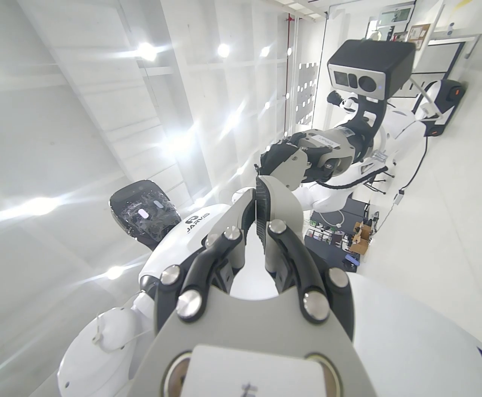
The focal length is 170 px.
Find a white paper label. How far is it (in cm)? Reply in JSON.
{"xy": [320, 138], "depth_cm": 22.7}
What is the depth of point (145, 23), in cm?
346.9
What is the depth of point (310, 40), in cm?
608.9
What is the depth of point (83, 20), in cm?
278.7
